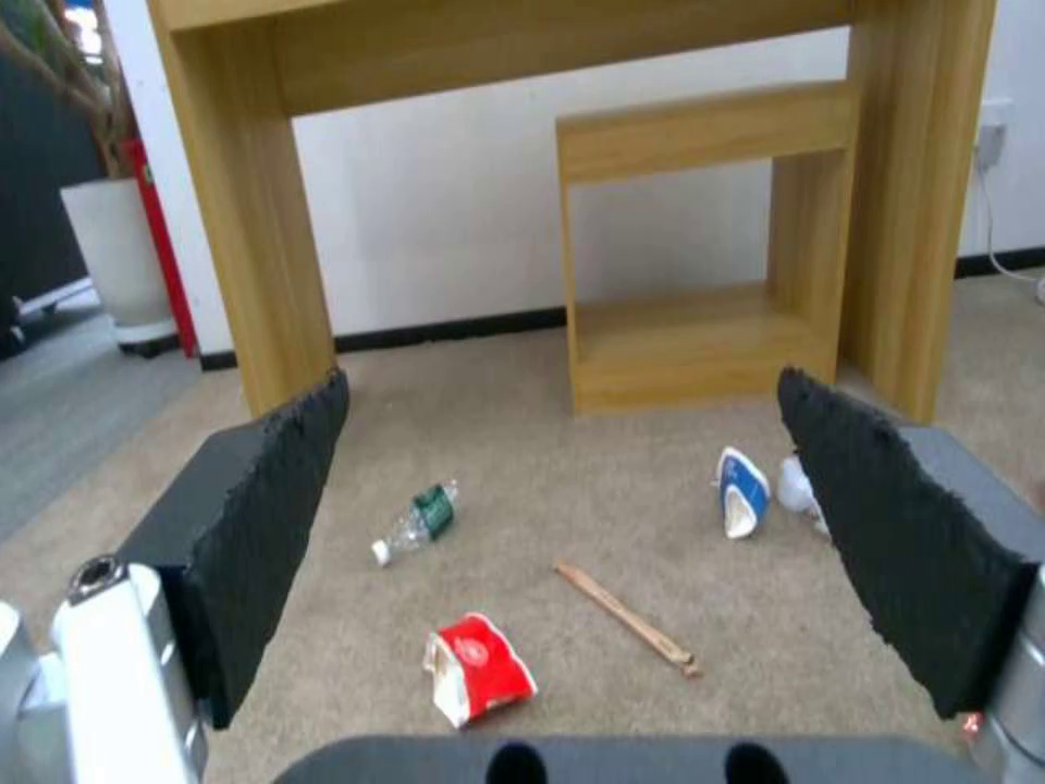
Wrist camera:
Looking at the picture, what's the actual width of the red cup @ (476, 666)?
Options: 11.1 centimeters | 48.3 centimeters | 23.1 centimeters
11.1 centimeters

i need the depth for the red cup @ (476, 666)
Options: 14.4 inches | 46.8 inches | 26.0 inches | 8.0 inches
26.0 inches

